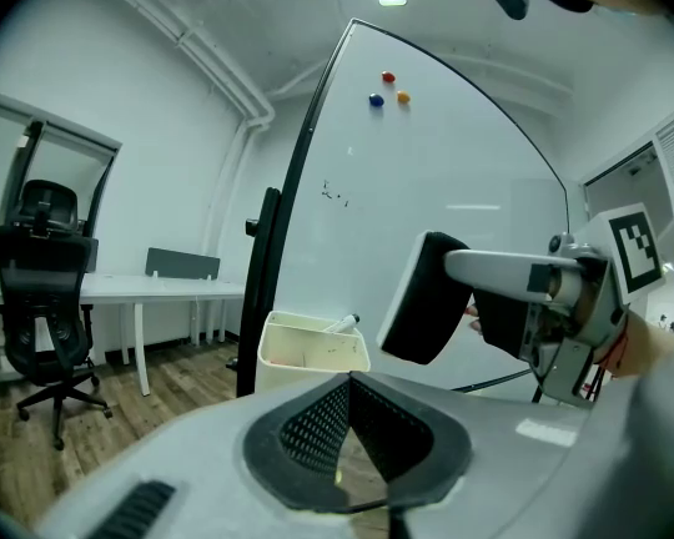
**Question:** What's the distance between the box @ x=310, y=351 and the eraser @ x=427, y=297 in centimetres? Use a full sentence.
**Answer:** The actual distance between the box @ x=310, y=351 and the eraser @ x=427, y=297 is close to 15.0 cm.

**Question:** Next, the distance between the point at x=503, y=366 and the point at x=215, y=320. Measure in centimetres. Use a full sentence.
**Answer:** Between the point at x=503, y=366 and the point at x=215, y=320, the distance is 263.0 cm.

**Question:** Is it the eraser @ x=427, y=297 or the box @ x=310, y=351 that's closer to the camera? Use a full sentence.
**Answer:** Of the eraser @ x=427, y=297 and the box @ x=310, y=351, the camera is closer to the eraser.

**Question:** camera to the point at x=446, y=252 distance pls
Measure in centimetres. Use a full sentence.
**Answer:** Seen from the camera, the point at x=446, y=252 lies at a depth of 13.9 cm.

